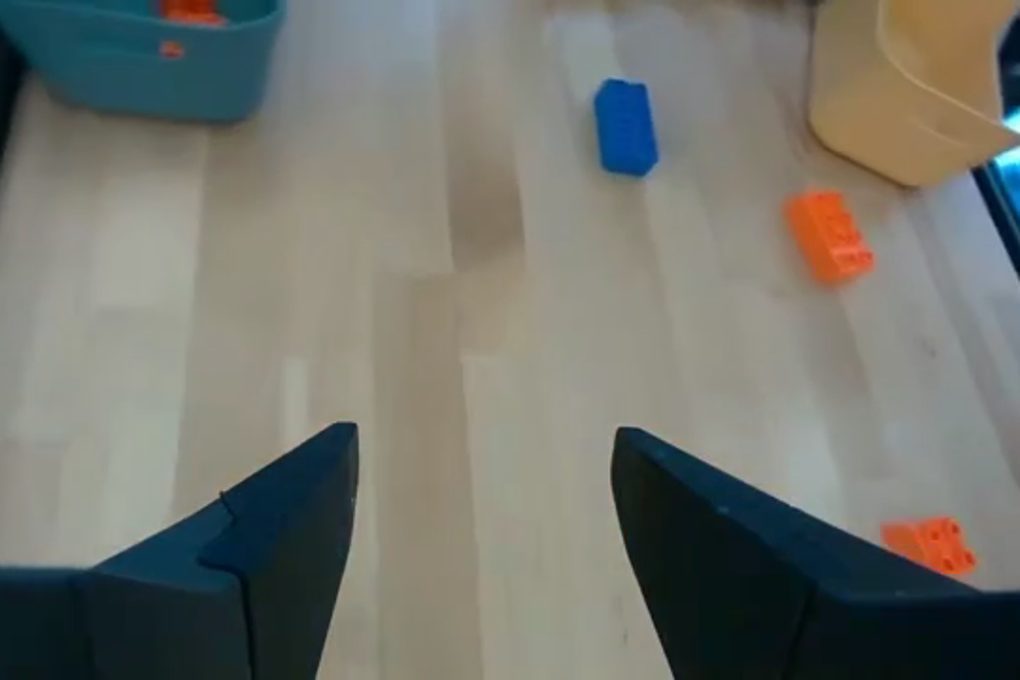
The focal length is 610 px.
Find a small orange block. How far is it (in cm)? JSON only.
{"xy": [832, 244], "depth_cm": 41.4}
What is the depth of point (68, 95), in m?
0.33
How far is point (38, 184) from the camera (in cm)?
31.8
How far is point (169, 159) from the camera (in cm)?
34.2
